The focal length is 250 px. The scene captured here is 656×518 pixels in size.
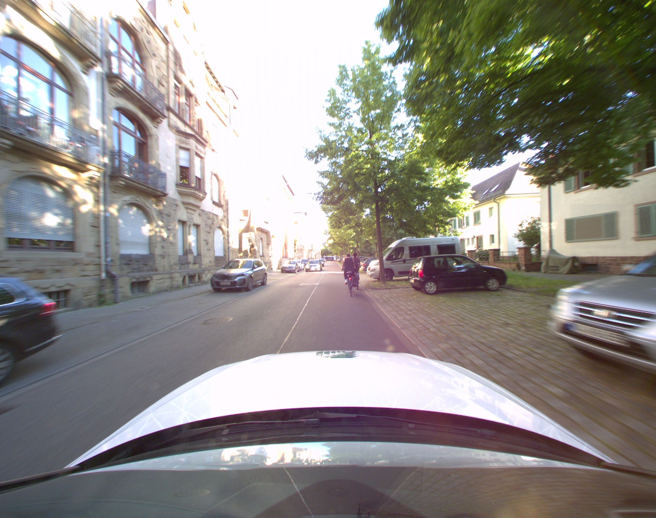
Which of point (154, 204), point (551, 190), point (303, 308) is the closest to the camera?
point (303, 308)

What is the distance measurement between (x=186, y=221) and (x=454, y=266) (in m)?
13.9

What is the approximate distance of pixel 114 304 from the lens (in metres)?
8.64

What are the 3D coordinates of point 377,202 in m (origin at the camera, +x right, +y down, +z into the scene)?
(2.22, -2.71, 12.17)

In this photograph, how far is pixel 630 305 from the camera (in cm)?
244

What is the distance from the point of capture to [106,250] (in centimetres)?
870

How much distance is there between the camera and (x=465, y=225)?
29.8 meters

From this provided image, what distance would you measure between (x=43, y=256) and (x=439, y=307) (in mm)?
11135

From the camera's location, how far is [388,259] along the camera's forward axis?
13.9 meters

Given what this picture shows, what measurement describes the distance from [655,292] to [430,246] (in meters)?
11.9

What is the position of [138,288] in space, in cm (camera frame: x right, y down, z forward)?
(-831, 133, 1051)

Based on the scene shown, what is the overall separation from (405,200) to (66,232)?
41.7 feet

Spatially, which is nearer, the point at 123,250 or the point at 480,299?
the point at 480,299

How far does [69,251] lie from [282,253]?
31.0 meters

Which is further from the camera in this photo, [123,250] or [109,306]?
[123,250]

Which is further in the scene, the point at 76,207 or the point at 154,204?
the point at 154,204

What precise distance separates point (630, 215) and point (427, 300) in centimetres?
1141

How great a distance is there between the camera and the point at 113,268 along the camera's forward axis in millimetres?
9060

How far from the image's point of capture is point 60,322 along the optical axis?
152 inches

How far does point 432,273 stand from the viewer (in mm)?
9145

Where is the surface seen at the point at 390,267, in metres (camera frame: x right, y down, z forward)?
(3.36, 0.59, 14.22)

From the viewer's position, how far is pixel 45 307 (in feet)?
12.1

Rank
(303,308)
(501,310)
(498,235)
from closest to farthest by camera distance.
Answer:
(501,310) < (303,308) < (498,235)
